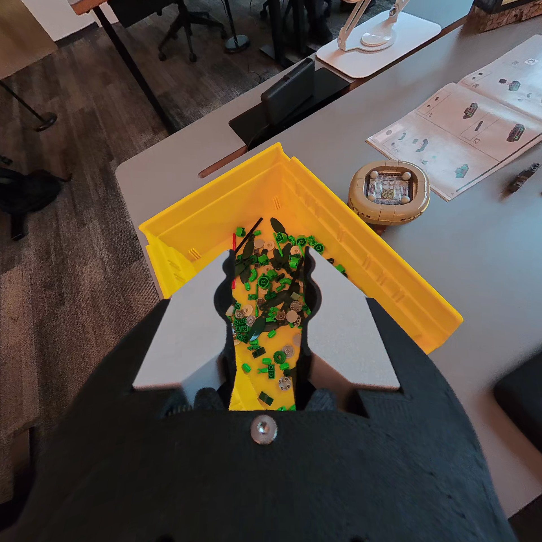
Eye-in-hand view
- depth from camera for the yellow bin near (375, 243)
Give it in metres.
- I'd say 0.22 metres.
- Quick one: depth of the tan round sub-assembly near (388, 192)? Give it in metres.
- About 0.30 metres.
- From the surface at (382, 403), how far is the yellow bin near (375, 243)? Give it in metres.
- Looks like 0.19 metres.
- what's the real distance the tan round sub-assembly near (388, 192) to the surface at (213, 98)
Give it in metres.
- approx 2.07 metres
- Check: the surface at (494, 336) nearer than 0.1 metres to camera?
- Nope
